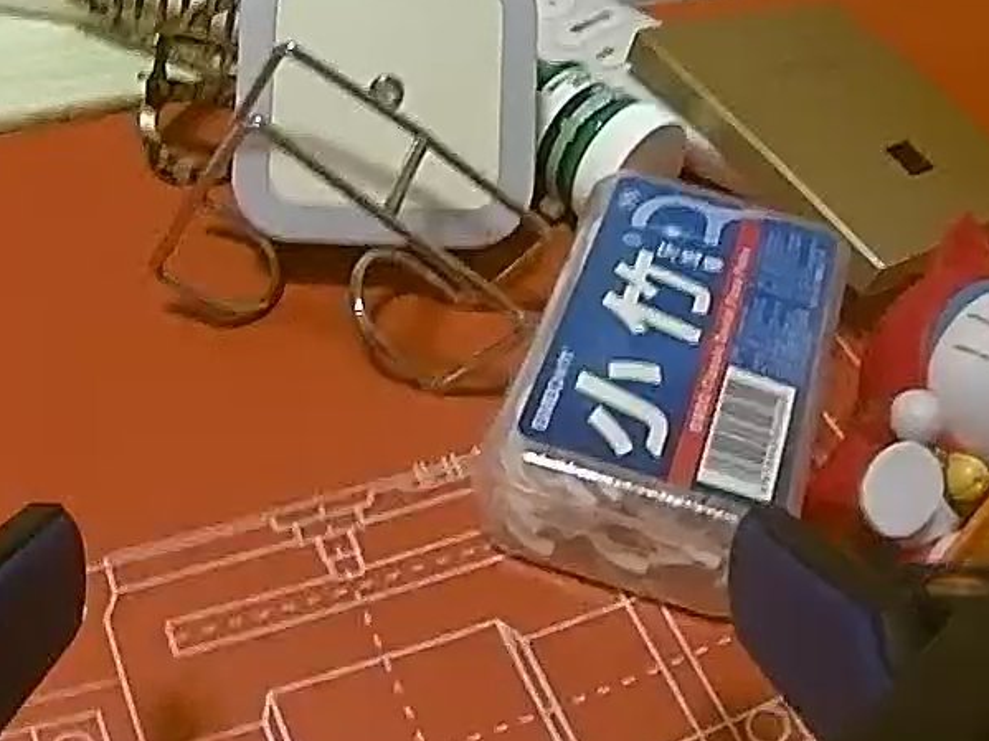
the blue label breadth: 2.0 in
